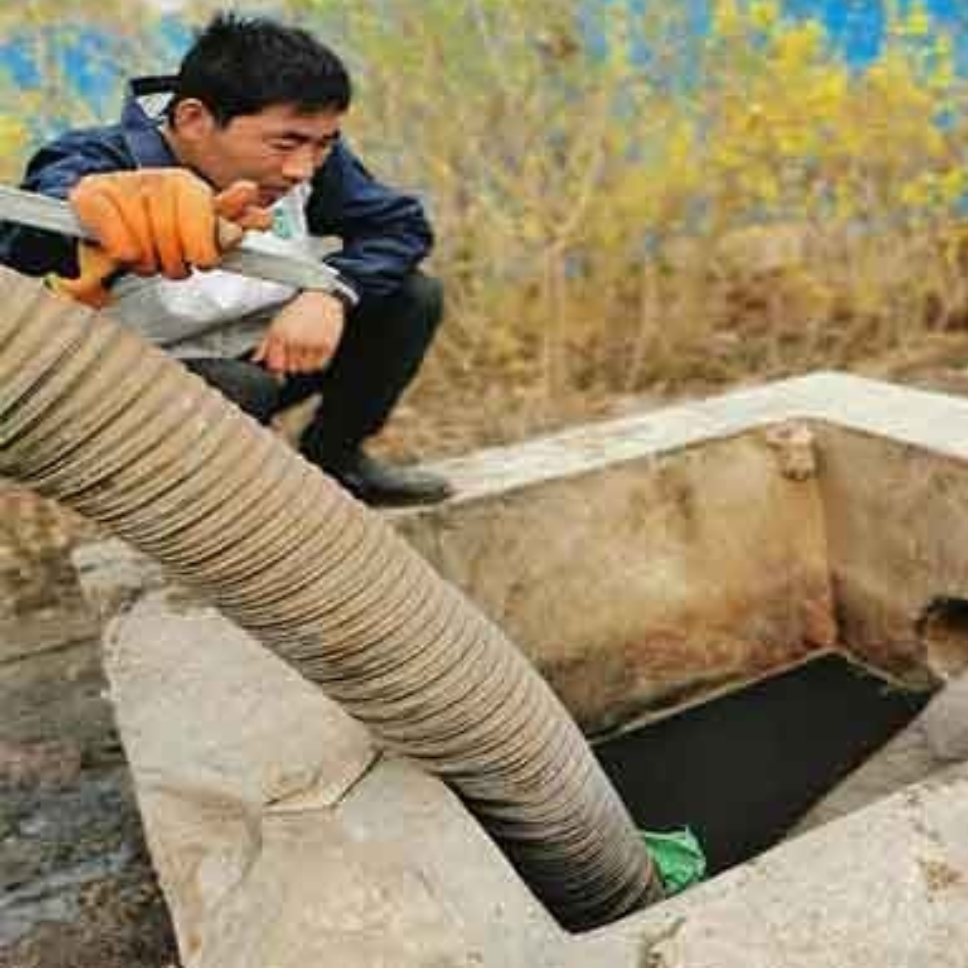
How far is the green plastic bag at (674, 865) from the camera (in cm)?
217.0
